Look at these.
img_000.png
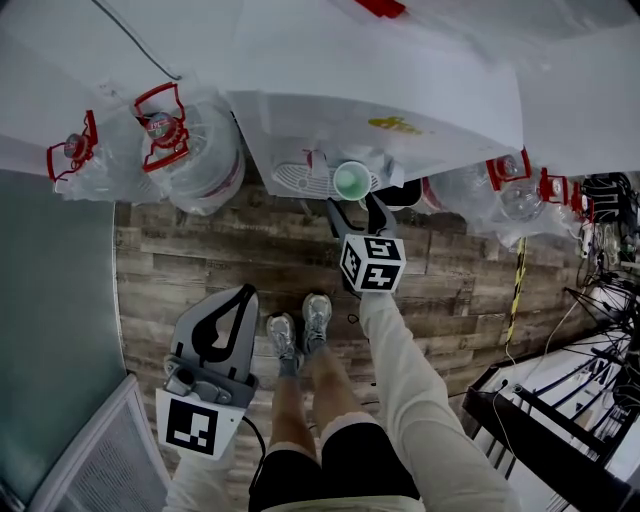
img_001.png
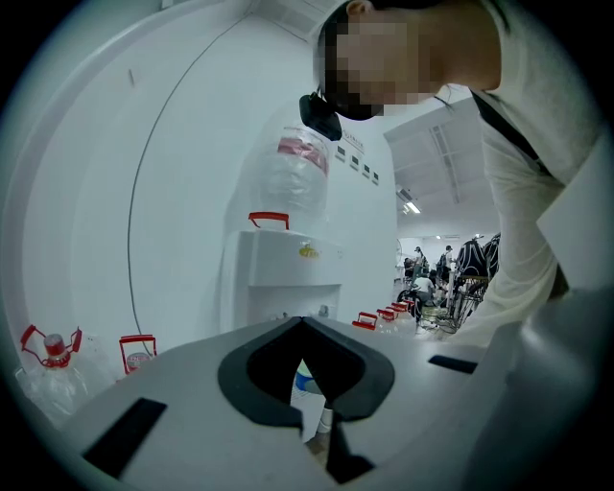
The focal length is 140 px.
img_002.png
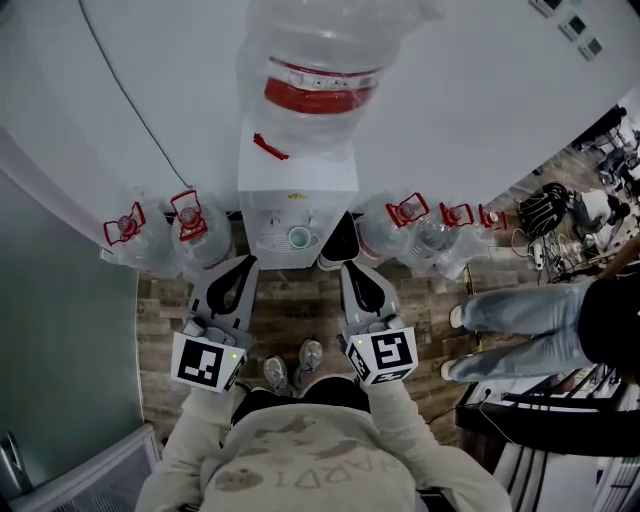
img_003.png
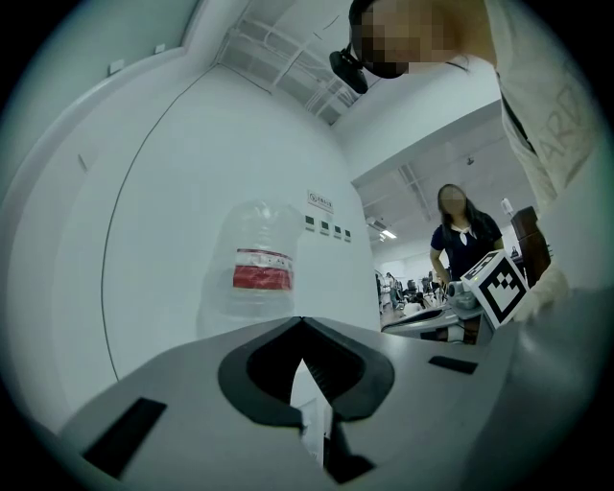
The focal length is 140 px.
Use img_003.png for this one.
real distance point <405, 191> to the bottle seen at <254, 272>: 460.5 centimetres
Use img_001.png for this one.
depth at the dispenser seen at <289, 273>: 28.9 centimetres
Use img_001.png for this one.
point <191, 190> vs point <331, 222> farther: Point <331, 222>
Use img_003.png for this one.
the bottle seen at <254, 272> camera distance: 35.3 centimetres
